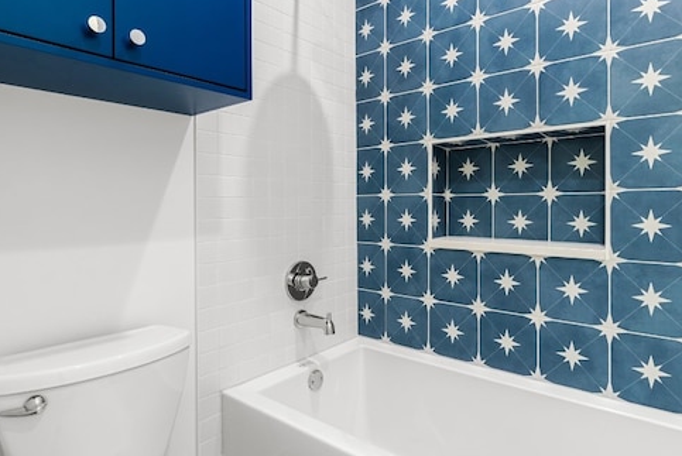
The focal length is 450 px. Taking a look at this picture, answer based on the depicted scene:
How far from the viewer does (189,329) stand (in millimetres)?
1510

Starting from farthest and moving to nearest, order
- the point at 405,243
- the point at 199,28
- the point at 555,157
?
the point at 405,243
the point at 555,157
the point at 199,28

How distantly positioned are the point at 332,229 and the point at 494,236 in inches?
26.9

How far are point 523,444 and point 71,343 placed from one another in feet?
4.71

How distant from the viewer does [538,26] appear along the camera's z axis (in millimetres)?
1497

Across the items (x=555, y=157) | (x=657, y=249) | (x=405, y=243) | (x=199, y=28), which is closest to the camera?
(x=199, y=28)

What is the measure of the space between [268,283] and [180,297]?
353mm

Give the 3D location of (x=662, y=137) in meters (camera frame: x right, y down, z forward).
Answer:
(0.96, -0.27, 1.28)

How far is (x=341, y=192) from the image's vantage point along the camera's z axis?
2015 mm

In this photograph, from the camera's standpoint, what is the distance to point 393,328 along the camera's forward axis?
1995mm

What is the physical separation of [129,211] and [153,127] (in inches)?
10.2

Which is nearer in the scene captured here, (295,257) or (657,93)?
(657,93)

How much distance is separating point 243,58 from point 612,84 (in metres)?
1.13

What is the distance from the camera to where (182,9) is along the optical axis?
1.08 m

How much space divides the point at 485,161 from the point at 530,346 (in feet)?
2.37

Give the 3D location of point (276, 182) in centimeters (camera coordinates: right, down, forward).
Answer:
(-25, -18, 174)

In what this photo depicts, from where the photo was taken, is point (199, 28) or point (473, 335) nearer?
point (199, 28)

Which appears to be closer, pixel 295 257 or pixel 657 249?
pixel 657 249

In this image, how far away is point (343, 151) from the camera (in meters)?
2.02

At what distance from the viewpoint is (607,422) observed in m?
1.40

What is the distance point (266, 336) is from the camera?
5.69 ft

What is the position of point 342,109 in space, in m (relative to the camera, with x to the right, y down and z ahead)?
(0.01, -0.54, 2.01)

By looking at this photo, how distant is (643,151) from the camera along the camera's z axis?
52.1 inches
